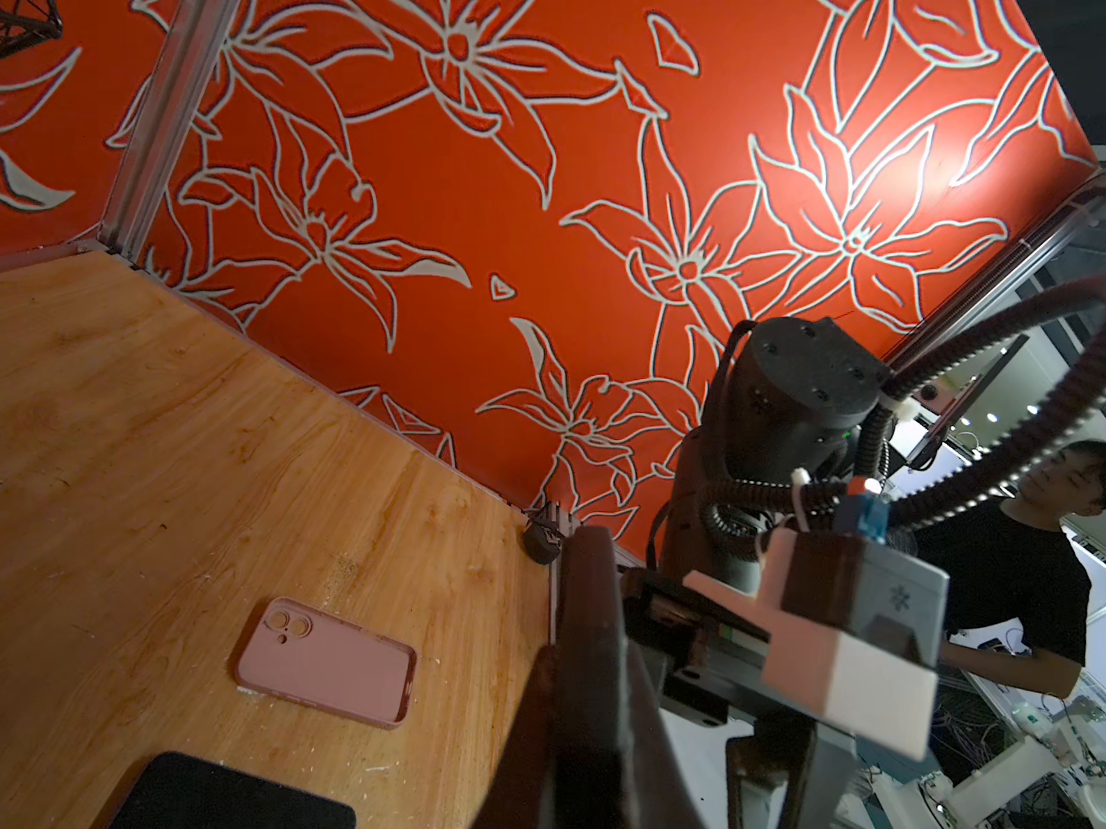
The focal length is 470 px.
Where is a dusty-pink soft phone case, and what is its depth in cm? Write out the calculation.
Location: (325, 667)
Edge pixels: (246, 637), (412, 684)
Span in pixels = sqrt((412 - 246)^2 + (684 - 637)^2) = 173 px
True span ≈ 15.2 cm
Depth = focal length * true span / span in pixels = 470 * 15.2 / 173 = 41.3 cm
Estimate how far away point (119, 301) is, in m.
0.543
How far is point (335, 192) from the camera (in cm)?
63.7
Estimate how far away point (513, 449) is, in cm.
82.6
